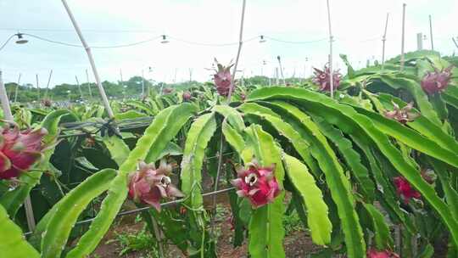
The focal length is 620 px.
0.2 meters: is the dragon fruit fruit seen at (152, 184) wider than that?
No.
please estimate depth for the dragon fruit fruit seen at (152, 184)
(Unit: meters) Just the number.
1.24
